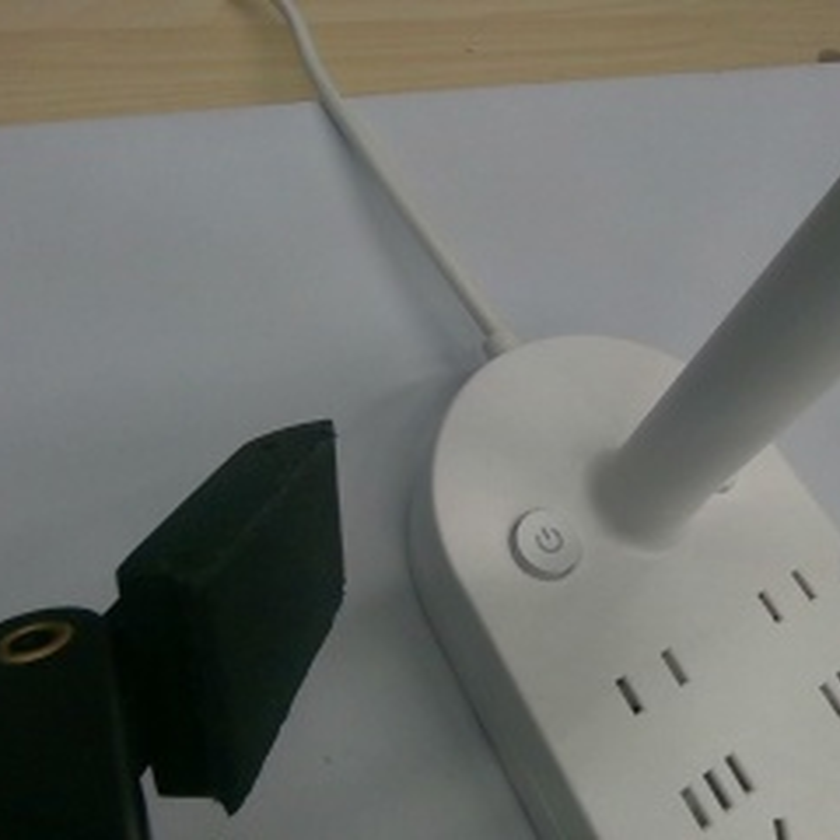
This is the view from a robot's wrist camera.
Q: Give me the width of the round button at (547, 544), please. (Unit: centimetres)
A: 1.5 centimetres
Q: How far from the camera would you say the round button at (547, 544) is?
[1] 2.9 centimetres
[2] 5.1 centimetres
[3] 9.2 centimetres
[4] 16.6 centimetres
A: 4
